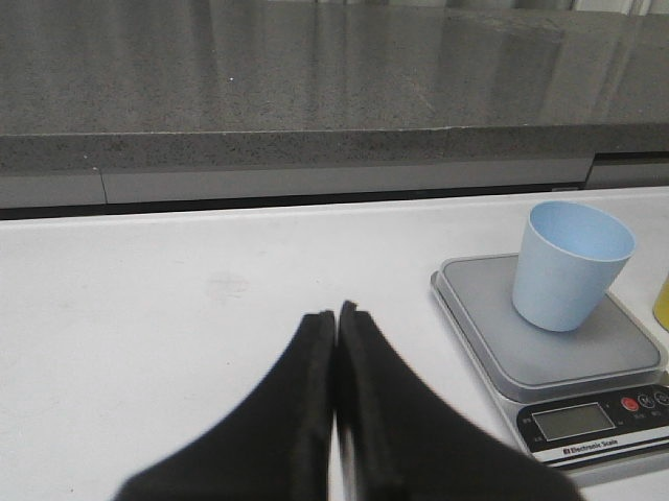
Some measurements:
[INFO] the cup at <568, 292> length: 10.1cm
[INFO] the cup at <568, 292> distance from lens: 37.5cm
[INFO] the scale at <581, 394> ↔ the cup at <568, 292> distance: 7.6cm
